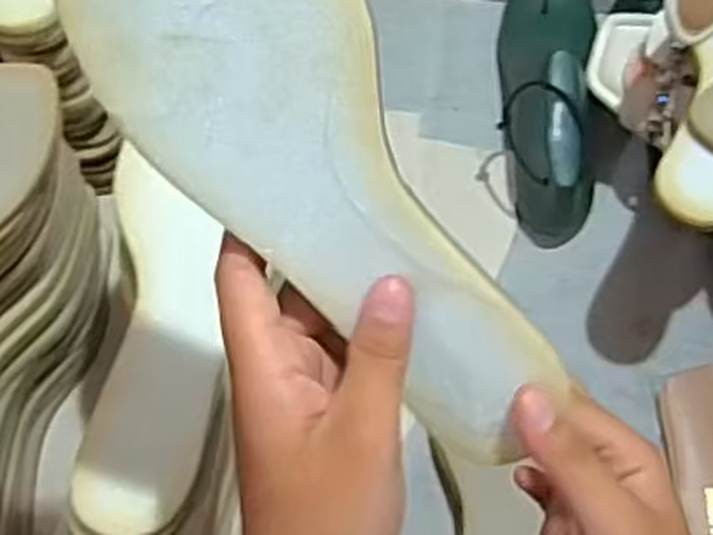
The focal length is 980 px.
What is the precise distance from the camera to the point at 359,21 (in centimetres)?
29.3

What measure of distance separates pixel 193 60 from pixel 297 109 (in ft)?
0.113

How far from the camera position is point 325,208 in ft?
1.019

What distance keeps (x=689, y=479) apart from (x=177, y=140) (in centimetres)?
45.5

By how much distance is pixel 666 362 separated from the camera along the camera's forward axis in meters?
0.687

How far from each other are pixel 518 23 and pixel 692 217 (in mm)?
304

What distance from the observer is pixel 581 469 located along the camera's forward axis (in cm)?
32.8

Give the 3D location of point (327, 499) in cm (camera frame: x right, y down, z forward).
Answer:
(-0.8, 6.7, 29.6)

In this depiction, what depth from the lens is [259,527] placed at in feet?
0.998

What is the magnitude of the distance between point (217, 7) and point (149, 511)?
23.5cm

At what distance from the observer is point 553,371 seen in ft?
1.118

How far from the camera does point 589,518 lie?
32.6 centimetres

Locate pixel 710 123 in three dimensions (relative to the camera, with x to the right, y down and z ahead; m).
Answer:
(0.217, -0.088, 0.578)

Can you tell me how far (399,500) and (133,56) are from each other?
155mm

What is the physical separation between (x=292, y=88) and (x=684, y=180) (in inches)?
13.08

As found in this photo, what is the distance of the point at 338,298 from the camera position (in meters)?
0.322

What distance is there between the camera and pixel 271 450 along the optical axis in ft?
0.987

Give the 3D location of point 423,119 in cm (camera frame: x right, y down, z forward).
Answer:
(5.4, -11.9, 77.5)
